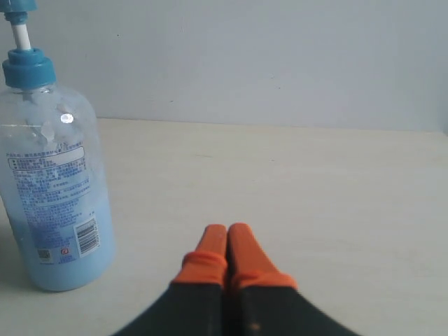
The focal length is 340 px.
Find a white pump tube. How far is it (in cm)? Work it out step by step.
Pixel: (19, 31)
Edges: (18, 25), (24, 49)
Size in pixels = sqrt((24 - 18)^2 + (49 - 25)^2) = 25 px
True size: about 1.8 cm
Depth = focal length * true size / size in pixels = 340 * 1.8 / 25 = 24.5 cm
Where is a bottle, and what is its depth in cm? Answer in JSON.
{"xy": [53, 188], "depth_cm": 28.6}
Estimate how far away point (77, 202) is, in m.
0.30
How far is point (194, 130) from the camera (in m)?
0.68
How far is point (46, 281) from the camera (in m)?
0.33
